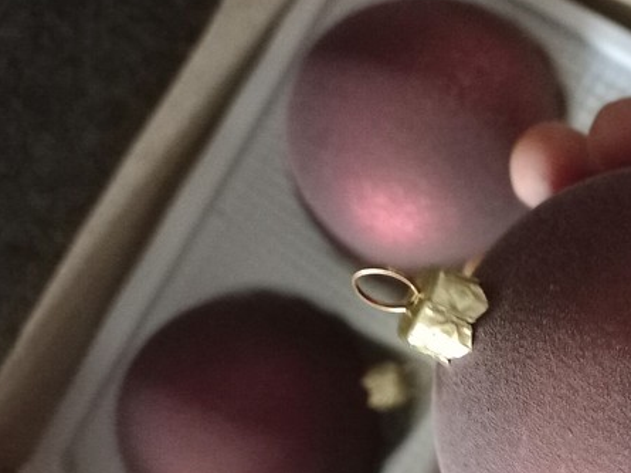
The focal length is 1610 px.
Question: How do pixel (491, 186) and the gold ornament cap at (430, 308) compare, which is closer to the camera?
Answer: gold ornament cap at (430, 308)

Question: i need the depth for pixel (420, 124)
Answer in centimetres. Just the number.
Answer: 32.9

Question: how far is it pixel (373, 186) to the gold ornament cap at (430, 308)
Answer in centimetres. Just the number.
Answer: 8.9

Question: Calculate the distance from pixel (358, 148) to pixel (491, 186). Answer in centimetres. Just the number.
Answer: 2.9

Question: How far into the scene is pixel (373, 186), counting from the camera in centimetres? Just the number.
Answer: 33.2

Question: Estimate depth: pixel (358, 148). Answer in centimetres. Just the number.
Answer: 33.2

